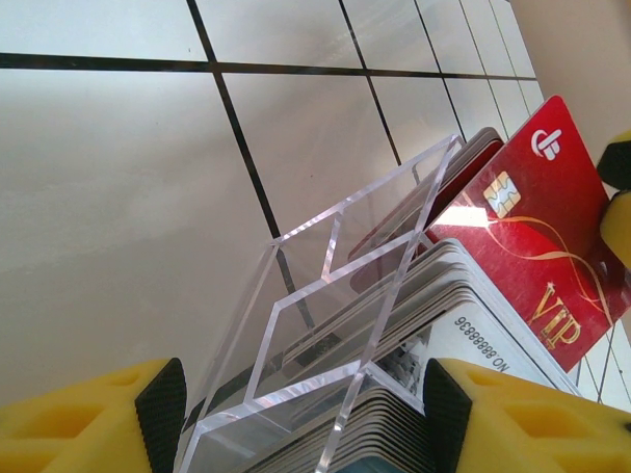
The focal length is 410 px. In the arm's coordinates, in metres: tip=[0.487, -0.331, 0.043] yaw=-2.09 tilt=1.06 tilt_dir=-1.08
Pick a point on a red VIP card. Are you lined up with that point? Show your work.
Red VIP card: pixel (525, 216)
Spot straight below the gripper: (302, 378)
Error right in the image ≈ 0.043 m
Error up in the image ≈ 0.040 m
Image right, in the arm's axes = (cos(yaw), sin(yaw)) = (cos(-2.09), sin(-2.09)) = (-0.496, -0.868)
Image up, in the arm's axes = (-sin(yaw), cos(yaw)) = (0.868, -0.496)
Move = error right × image right + error up × image up = 0.043 × (-0.496, -0.868) + 0.040 × (0.868, -0.496) = (0.013, -0.057) m
New position = tip + move = (0.487, -0.331) + (0.013, -0.057) = (0.500, -0.388) m
Distance to move = √(0.013² + (-0.057)²) = 0.058 m
Lined up (within 0.02 m)? 0.058 ≥ 0.02, so no
